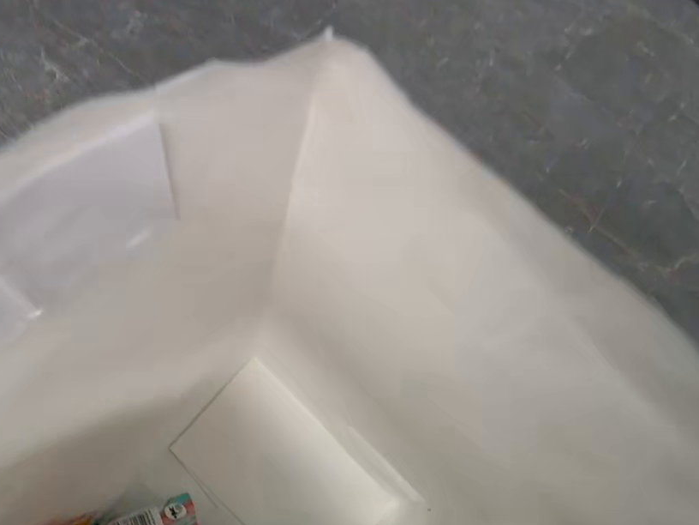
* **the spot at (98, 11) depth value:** 405 millimeters
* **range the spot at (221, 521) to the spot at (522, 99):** 325 millimeters
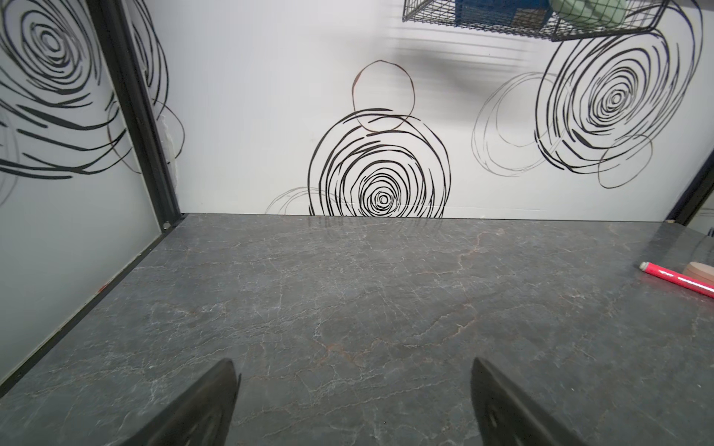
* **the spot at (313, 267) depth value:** 360 millimeters
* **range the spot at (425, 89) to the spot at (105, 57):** 510 millimeters
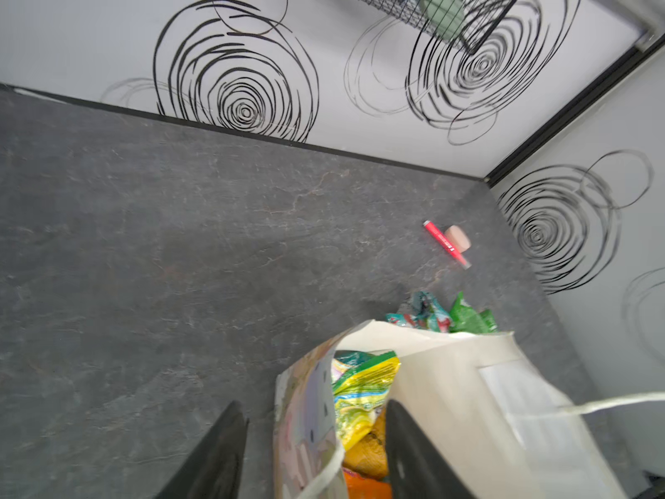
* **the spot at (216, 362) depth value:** 352 millimeters
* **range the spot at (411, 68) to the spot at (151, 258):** 582 millimeters
